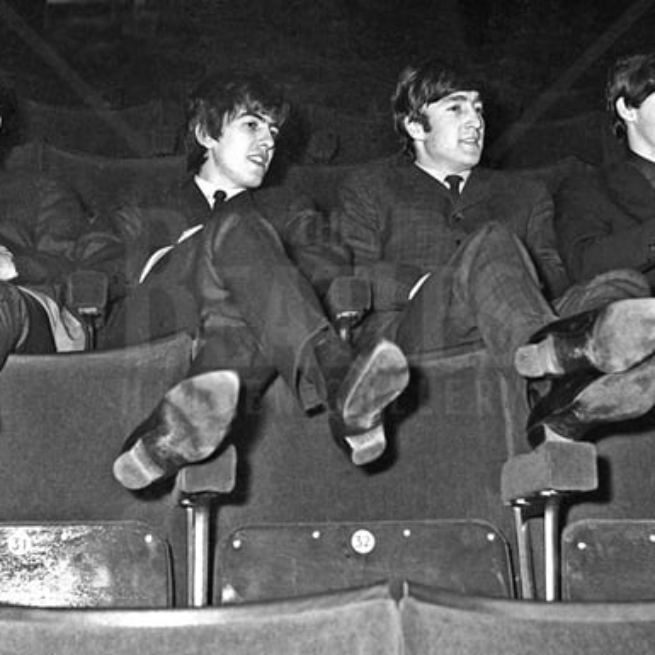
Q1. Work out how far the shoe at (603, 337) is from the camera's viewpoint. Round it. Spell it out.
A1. two hundred seventy-eight centimetres

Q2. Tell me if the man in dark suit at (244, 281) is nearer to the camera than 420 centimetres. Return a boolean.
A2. true

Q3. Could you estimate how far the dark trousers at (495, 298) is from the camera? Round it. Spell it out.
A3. three hundred five centimetres

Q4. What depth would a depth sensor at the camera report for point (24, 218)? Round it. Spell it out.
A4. three hundred ninety-three centimetres

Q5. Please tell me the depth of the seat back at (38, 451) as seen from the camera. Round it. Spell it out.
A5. three hundred fourteen centimetres

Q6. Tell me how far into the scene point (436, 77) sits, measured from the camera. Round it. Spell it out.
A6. four hundred eleven centimetres

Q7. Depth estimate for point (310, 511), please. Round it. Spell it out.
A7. three hundred fifteen centimetres

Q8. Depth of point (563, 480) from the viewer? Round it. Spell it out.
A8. two hundred eighty-five centimetres

